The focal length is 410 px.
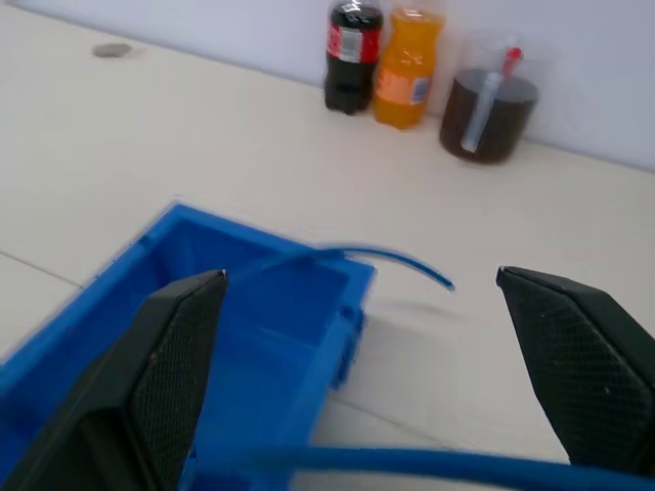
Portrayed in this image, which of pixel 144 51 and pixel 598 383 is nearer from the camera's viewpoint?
pixel 598 383

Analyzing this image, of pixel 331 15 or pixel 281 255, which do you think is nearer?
pixel 281 255

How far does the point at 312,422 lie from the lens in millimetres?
156

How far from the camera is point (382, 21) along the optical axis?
1.498ft

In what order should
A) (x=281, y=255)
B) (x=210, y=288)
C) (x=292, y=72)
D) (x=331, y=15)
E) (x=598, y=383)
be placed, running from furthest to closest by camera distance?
1. (x=292, y=72)
2. (x=331, y=15)
3. (x=281, y=255)
4. (x=210, y=288)
5. (x=598, y=383)

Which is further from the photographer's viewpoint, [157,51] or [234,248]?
[157,51]

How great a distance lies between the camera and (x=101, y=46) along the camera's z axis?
61.8 centimetres

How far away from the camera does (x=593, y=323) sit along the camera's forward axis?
0.07m

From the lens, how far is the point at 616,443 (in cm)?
6.4

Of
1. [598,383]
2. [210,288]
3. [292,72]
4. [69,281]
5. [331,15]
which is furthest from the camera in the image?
[292,72]

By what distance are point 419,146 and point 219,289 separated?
42.4cm

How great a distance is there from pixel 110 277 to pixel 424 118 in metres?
0.45

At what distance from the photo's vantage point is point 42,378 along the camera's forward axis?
165 millimetres

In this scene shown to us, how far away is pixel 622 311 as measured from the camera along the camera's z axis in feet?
0.24

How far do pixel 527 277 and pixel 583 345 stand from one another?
0.077 feet

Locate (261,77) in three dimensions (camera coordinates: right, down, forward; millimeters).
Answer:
(-85, -242, 580)

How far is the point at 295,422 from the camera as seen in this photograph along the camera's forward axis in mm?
156

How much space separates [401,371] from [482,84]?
31.1 cm

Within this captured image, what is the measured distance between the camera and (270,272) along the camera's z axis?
0.23m

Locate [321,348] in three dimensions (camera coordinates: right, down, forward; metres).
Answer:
(0.001, 0.046, 0.179)

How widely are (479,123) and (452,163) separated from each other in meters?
0.05

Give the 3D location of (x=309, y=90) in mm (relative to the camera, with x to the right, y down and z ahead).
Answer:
(-15, -213, 556)

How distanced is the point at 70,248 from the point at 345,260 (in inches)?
9.27
